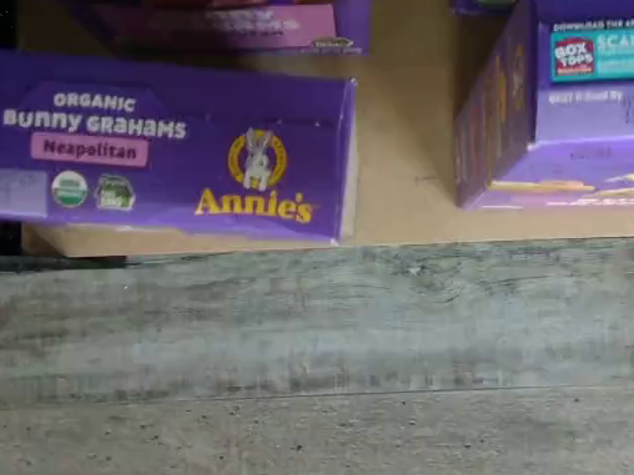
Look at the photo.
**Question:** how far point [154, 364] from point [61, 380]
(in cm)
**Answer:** Just about 6.0 centimetres.

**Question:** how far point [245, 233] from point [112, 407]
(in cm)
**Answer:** Just about 30.7 centimetres.

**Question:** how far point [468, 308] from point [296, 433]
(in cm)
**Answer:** Just about 13.1 centimetres.

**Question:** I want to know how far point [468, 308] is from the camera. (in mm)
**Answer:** Roughly 461 millimetres from the viewpoint.

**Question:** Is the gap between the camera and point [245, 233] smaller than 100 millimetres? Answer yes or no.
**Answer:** no

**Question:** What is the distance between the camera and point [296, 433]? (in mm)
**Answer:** Roughly 465 millimetres.

